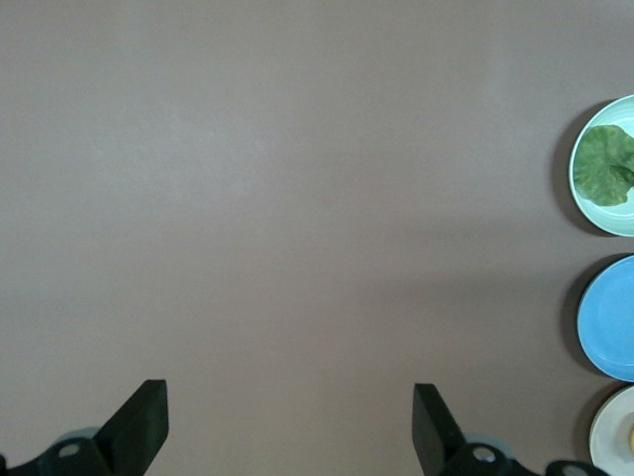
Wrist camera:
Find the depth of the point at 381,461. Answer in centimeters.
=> 66.3
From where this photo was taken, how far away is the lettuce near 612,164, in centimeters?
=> 59.4
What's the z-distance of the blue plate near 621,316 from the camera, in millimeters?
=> 623
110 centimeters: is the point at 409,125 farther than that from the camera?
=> No.
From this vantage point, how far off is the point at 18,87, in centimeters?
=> 60.6
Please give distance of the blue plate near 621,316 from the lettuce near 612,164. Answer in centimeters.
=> 22.9
